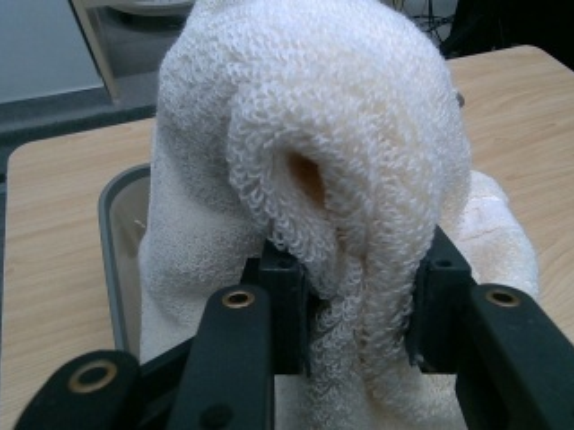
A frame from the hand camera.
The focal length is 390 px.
Using depth, how far is the point at (485, 393) from the towel @ (350, 180)? about 45 mm
Give me the direct distance from the point at (271, 172) to the point at (373, 120). about 21 mm
Distance of the towel @ (350, 180) from the lens? about 72 mm
farther from camera: the point at (200, 197) or the point at (171, 384)? the point at (200, 197)
